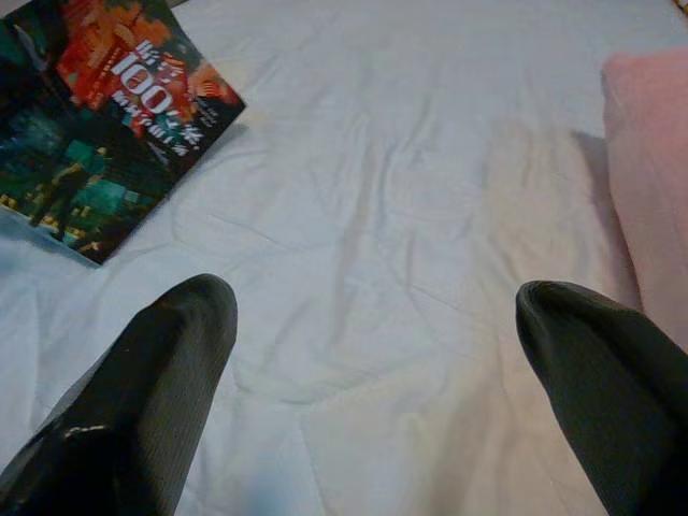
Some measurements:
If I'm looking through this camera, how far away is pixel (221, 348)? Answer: about 9.5 cm
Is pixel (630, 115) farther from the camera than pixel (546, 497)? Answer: yes
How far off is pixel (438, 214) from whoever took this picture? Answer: about 33.3 cm
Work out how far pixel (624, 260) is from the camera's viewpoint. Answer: about 30.9 cm
